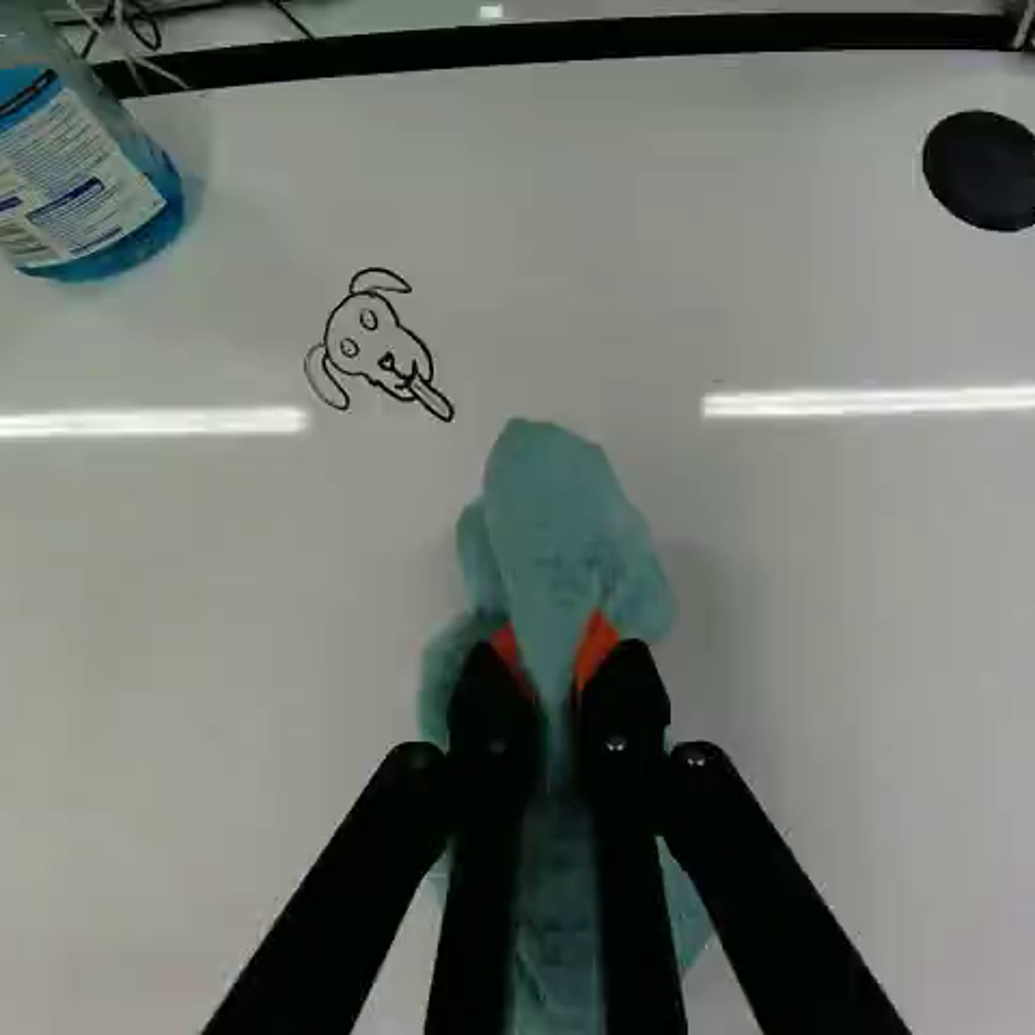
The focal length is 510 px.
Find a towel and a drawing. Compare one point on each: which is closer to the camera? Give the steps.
Towel: pixel (540, 501), depth ≈ 15.2 cm
Drawing: pixel (367, 343), depth ≈ 31.4 cm
Compare the depths: 15.2 < 31.4
Closer to the camera: towel
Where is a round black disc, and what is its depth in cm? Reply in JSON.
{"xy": [990, 171], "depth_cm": 32.4}
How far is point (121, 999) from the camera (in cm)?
25.8
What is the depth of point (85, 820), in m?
0.27
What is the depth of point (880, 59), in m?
0.34
